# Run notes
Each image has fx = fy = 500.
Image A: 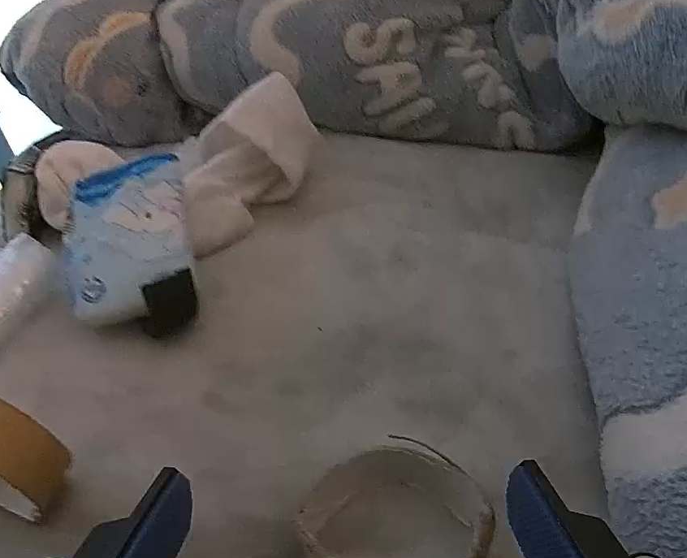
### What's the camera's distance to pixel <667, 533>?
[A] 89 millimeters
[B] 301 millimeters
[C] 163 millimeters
A

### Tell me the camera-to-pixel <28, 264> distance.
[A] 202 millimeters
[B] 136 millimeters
A

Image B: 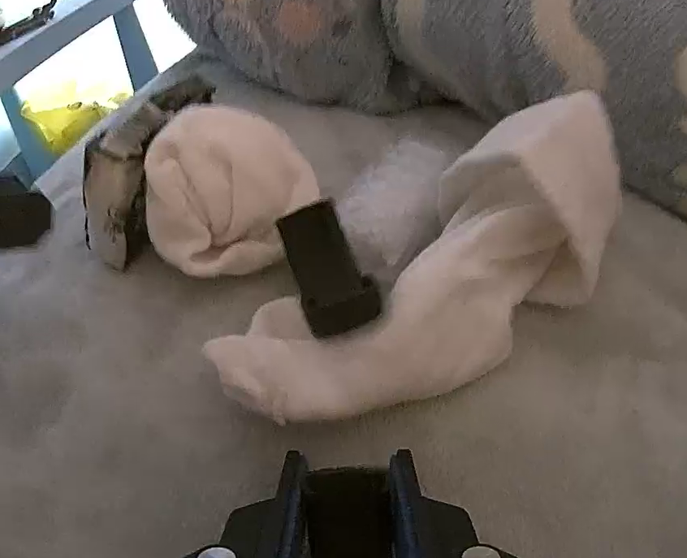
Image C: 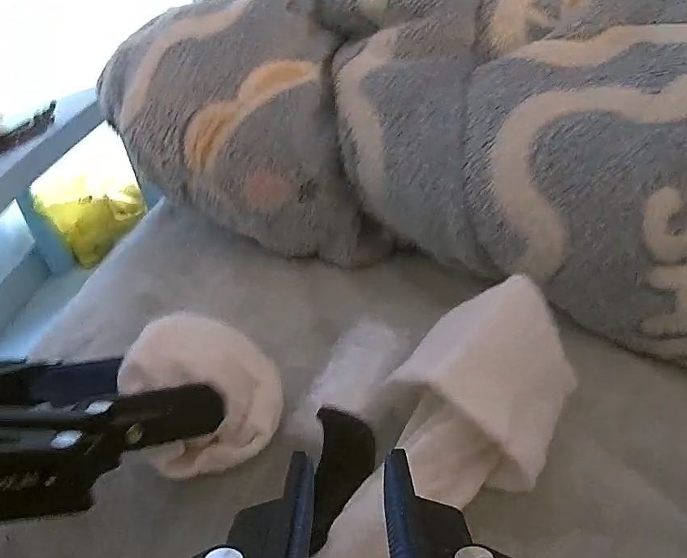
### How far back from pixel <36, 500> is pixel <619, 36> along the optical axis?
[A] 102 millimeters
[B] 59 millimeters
A

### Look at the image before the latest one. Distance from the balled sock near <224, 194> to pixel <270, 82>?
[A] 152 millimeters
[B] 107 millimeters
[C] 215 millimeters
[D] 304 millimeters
A

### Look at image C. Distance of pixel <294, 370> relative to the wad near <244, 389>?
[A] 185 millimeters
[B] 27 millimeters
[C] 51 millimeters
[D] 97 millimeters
C

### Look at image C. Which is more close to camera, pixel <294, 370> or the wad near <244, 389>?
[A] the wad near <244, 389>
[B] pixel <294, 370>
A

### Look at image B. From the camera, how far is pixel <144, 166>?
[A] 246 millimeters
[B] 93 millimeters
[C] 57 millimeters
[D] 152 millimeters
D

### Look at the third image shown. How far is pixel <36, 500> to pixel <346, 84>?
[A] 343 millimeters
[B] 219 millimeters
B

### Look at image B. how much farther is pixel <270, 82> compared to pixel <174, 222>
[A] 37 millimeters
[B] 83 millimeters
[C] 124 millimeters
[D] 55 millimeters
C

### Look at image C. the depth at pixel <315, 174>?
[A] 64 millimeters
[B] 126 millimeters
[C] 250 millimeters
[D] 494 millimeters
C

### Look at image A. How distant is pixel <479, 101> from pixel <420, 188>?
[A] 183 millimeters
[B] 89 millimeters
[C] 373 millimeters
B

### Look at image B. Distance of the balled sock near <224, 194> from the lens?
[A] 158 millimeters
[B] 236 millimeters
A

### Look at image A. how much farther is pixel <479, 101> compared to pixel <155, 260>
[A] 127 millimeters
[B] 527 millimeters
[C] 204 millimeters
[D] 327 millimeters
A

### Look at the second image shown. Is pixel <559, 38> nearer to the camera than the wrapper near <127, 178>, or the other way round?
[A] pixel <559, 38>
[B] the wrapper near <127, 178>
B

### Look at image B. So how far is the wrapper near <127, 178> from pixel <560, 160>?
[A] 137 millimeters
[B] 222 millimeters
A

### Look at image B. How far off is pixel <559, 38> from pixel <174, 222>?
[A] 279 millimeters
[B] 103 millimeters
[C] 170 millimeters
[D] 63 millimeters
C

